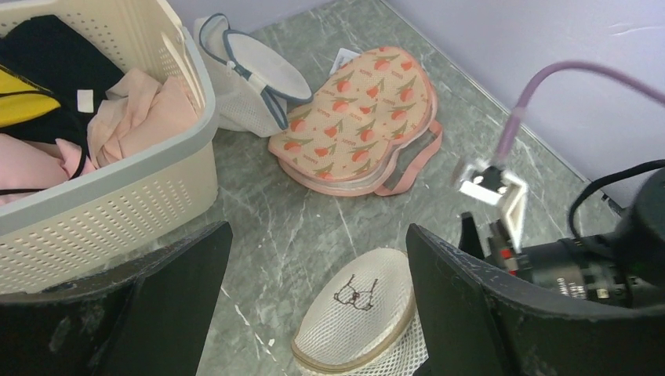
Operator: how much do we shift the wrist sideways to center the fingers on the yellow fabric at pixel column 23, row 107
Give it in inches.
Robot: Left: 12.6 in
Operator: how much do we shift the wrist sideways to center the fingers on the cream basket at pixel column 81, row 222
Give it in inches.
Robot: Left: 8.8 in
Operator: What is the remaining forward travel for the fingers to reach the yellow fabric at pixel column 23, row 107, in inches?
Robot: Roughly 8.1 in
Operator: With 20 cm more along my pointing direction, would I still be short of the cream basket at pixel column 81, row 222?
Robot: No
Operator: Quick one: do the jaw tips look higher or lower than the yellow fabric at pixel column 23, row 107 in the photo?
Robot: Lower
